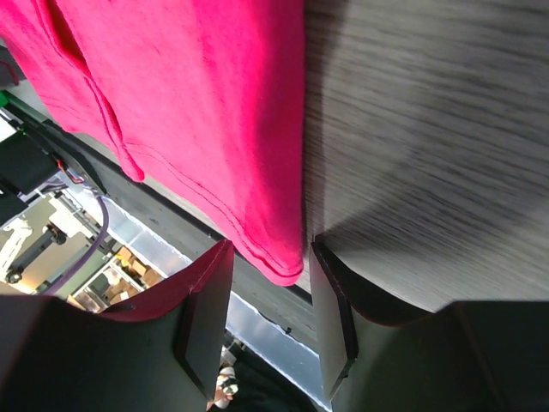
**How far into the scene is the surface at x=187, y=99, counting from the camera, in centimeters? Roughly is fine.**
12 centimeters

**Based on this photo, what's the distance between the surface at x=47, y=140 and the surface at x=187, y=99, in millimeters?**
351 millimeters

